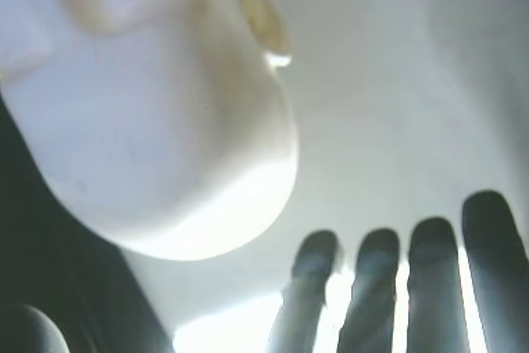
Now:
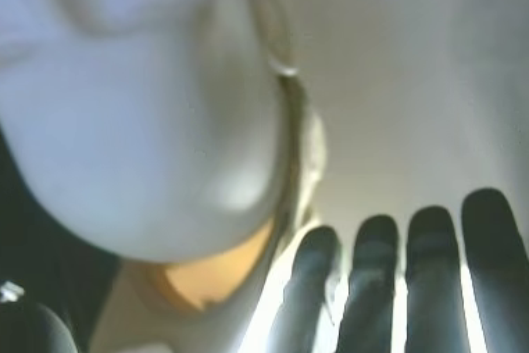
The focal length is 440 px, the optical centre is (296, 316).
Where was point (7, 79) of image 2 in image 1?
[24, 88]
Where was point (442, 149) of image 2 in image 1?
[438, 138]
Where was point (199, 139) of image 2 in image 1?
[206, 123]
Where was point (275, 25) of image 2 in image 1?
[265, 19]
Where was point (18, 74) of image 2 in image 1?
[33, 81]
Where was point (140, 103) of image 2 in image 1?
[149, 93]
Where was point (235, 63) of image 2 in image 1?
[232, 51]
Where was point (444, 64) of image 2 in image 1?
[430, 56]
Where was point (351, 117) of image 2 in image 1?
[346, 119]
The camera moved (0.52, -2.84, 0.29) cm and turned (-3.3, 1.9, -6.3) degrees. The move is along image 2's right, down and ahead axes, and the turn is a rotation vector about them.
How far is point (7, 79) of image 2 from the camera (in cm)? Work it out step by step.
In image 1: (24, 88)
Lens distortion: too large to triangulate
Depth ≈ 18.4 cm
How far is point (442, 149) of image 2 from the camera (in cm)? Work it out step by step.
In image 1: (438, 138)
Lens distortion: small
Corrected for the turn = (438, 138) rotated by (3.3, -1.9, 6.3) degrees = (446, 126)
Parallax in y = 126 - 149 = -23 px
Pixels from centre = 126 - 316 = -190 px
Depth = (focal length × move down - pixels from centre × move ahead) / parallax = (440 × (-2.84) - (-190) × 0.29) / (-23) = (-1249.6 - (-55.1)) / (-23) = -1194.5 / (-23) = 51.9 cm
